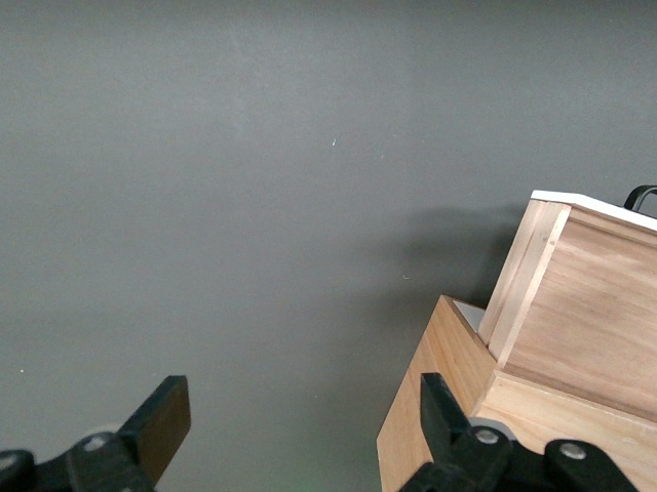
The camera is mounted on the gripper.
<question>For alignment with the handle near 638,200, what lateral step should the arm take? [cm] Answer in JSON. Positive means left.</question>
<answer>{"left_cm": -29.7}</answer>
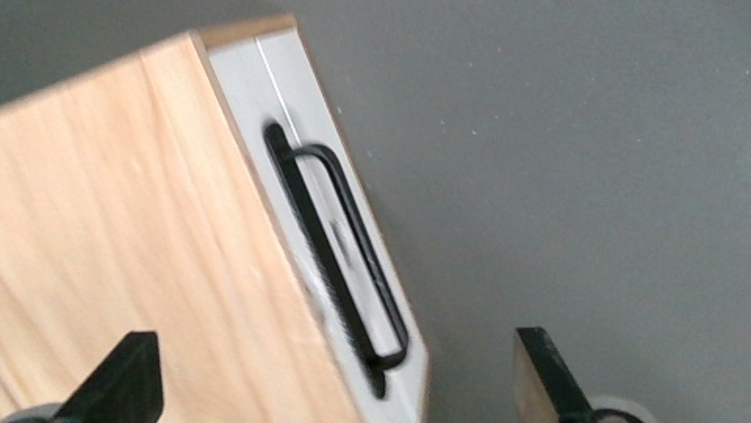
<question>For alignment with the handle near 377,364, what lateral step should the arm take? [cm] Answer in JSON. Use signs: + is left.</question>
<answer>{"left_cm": -1.0}</answer>
